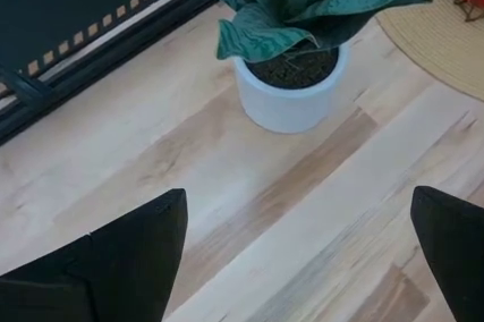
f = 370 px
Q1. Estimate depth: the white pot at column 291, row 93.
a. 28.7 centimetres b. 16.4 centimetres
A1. a

